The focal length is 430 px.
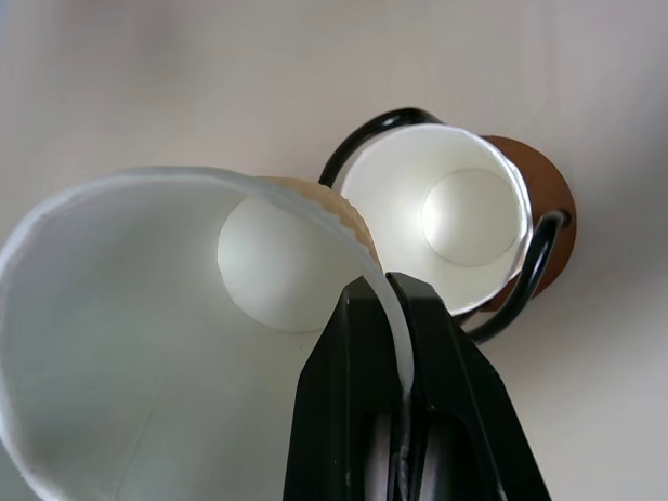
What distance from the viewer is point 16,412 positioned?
2.77 inches

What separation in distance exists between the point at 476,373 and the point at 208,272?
10.0 centimetres

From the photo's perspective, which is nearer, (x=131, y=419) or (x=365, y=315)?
(x=365, y=315)

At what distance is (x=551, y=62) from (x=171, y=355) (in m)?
0.237

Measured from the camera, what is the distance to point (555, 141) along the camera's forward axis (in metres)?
0.231

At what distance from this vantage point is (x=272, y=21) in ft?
1.019

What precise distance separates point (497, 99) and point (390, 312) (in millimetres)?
215

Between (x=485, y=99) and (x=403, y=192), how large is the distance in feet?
0.233

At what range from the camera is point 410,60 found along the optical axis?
264 millimetres

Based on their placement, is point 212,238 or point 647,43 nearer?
point 212,238

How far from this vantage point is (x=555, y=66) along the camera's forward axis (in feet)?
0.748

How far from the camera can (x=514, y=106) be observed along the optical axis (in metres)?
0.238

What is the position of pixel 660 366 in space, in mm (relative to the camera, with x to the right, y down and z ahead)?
(167, 59, 215)

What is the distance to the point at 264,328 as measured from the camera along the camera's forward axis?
149 mm

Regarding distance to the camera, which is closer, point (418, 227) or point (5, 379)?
point (5, 379)

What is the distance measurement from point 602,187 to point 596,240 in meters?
0.028

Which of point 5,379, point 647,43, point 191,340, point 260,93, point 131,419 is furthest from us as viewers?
point 260,93

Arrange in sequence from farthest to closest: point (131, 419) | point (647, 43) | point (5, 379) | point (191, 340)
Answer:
point (647, 43), point (191, 340), point (131, 419), point (5, 379)

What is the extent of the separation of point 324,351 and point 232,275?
0.280ft

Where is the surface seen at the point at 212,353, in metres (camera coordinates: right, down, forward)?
(-0.037, 0.031, 0.129)

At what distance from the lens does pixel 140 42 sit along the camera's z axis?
37.9cm

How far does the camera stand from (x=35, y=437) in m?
0.072

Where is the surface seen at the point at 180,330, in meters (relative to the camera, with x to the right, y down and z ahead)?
(-0.045, 0.023, 0.124)
